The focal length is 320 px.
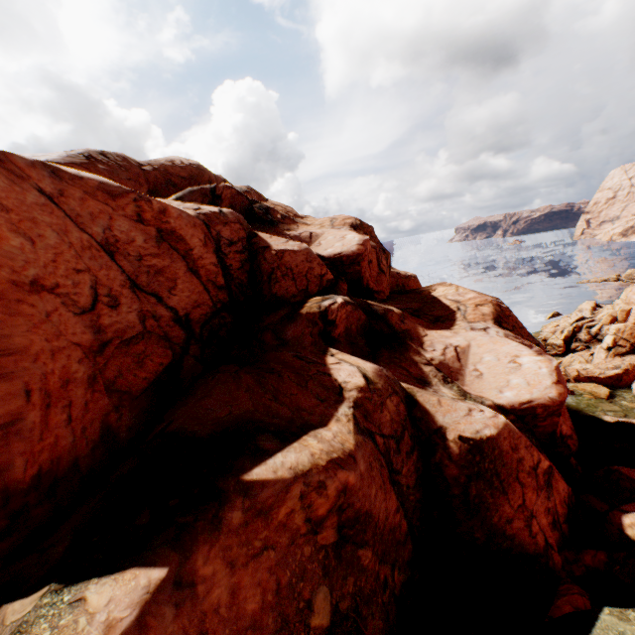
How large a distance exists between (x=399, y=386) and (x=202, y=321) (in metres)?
11.4

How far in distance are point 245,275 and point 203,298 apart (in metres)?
3.83

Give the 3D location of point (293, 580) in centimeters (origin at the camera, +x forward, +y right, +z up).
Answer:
(744, -57, -617)

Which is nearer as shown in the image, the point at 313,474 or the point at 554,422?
the point at 313,474

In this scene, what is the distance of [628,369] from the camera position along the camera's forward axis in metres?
33.6

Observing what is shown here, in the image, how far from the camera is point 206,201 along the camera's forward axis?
26.1 m

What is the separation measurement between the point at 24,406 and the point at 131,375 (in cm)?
402

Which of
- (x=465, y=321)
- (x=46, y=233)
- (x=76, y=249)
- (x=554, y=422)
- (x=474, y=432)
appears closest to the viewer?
(x=46, y=233)

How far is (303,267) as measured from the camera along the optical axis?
72.0 feet

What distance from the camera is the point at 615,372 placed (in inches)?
1341

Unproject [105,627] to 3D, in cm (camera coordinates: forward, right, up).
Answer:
(464, -310, -454)

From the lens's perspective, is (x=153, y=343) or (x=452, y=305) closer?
(x=153, y=343)

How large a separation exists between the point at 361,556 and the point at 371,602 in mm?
1290

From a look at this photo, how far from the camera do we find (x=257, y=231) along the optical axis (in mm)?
25828

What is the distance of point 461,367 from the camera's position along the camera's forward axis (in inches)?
756

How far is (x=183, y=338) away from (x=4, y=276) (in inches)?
314

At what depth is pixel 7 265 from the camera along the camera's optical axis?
9.83m

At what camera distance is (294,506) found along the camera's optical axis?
8.08m

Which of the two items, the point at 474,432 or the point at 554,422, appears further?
the point at 554,422

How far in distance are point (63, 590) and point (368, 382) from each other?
11075mm

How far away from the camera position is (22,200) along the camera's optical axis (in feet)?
36.8

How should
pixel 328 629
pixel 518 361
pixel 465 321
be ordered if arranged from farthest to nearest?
pixel 465 321 → pixel 518 361 → pixel 328 629

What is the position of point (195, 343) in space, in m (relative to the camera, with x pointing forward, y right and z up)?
(17.58, -6.73, -1.46)
